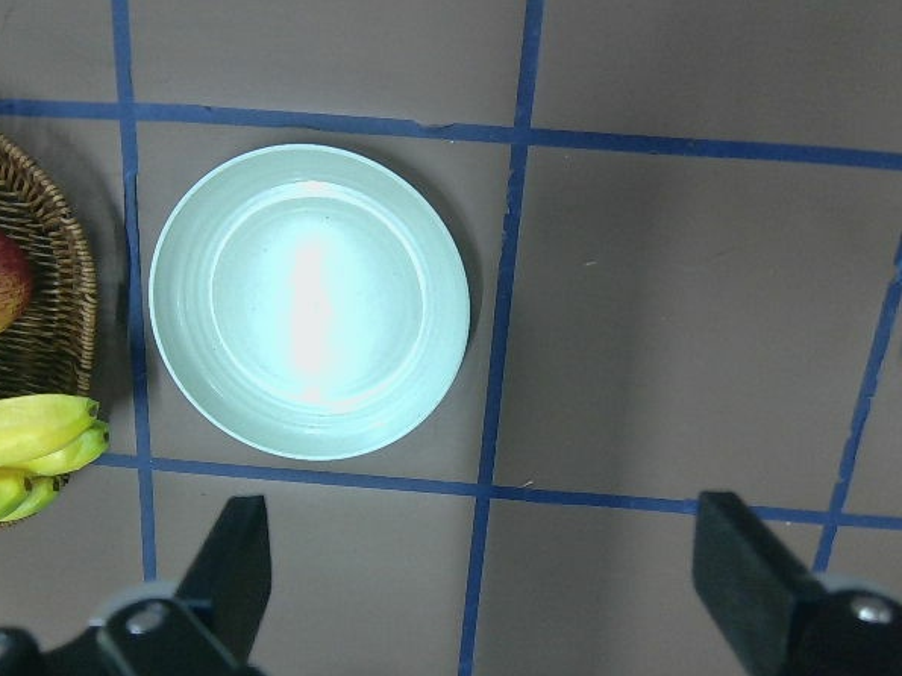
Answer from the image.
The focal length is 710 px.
How much does the wrist need to advance for the fingertips to be even with the plate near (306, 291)?
a: 32.4 inches
b: 11.5 inches
c: 23.0 inches
d: 16.3 inches
b: 11.5 inches
Say whether the plate is left of the gripper.
a: No
b: Yes
b: Yes
